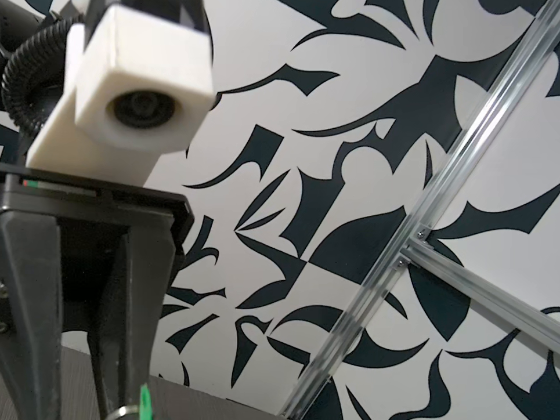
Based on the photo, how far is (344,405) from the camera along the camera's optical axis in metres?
0.84

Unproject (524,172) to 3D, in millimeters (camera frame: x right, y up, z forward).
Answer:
(350, 54, 769)

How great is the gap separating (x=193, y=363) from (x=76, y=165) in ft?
2.44

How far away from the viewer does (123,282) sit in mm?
142

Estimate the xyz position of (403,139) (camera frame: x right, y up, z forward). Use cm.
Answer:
(19.9, 11.7, 81.0)

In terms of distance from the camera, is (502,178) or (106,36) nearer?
(106,36)

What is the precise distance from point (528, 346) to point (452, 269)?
133mm

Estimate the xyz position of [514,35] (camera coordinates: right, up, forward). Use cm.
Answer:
(36.1, 27.3, 82.7)

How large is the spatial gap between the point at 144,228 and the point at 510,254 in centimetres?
69.6

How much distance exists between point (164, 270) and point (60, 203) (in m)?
0.05

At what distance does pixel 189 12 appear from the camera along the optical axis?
0.347 feet

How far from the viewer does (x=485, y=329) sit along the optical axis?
716 millimetres

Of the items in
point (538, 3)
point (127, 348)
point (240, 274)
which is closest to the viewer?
point (127, 348)

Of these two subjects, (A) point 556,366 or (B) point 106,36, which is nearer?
(B) point 106,36

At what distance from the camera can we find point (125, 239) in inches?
5.57

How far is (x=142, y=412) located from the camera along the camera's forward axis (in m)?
0.09

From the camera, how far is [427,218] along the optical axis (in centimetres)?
84.9

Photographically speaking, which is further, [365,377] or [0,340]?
[365,377]

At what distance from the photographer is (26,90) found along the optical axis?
149 mm

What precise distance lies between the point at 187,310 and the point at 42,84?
0.66m

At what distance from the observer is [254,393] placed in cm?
88.1

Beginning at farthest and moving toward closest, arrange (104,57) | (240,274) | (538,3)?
(538,3) → (240,274) → (104,57)

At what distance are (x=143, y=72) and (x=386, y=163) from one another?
2.477 feet
